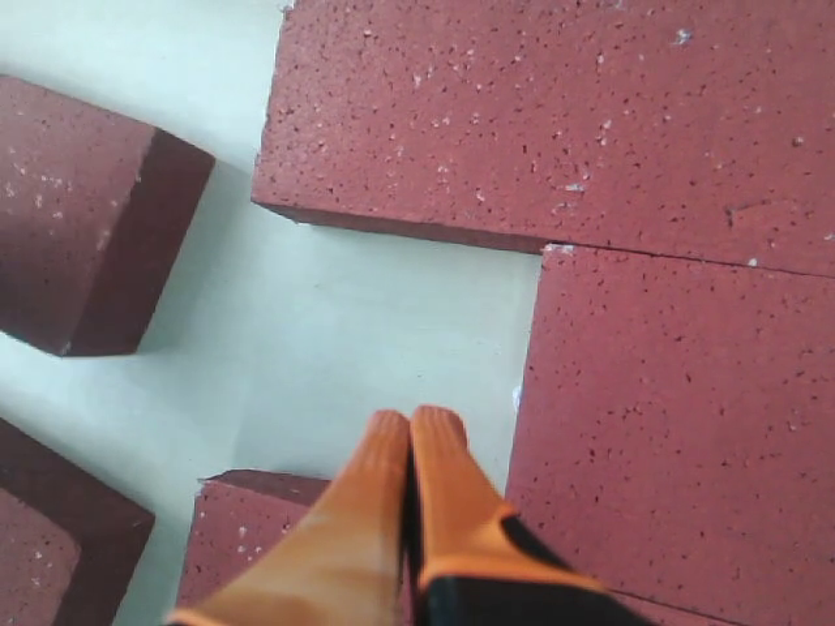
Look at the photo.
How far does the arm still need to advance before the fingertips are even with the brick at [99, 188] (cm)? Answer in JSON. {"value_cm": 19.7}
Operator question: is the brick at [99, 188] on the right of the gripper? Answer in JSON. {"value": false}
